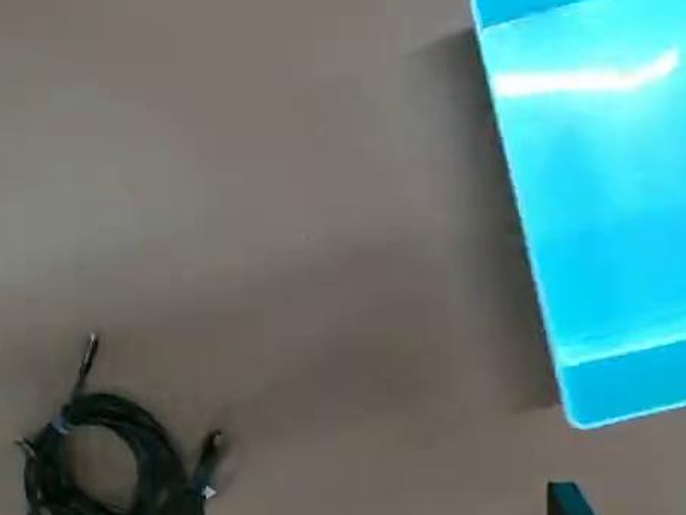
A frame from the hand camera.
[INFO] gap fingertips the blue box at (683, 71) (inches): 18
